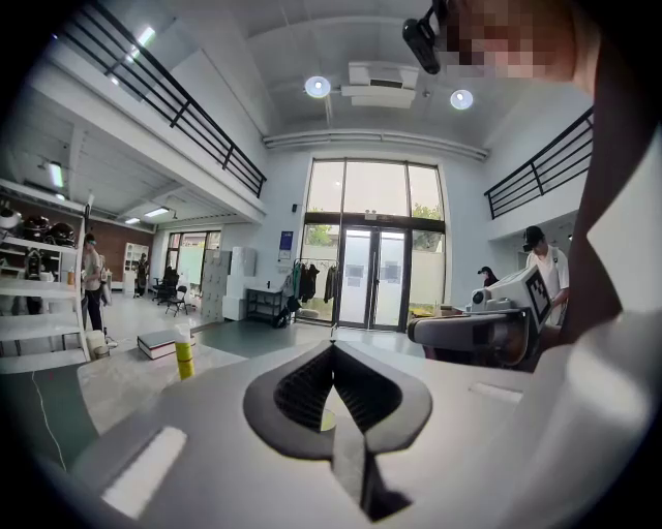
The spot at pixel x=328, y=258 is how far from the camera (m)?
Close to 3.66 metres.
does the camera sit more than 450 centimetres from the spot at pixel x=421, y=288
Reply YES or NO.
NO
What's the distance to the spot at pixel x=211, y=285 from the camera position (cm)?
I'd estimate 325 centimetres.
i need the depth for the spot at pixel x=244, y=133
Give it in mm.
Looks like 2798 millimetres.
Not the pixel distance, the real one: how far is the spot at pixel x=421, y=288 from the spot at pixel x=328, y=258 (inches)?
Straight line: 91 inches.
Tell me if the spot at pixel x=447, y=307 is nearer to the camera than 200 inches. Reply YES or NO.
YES
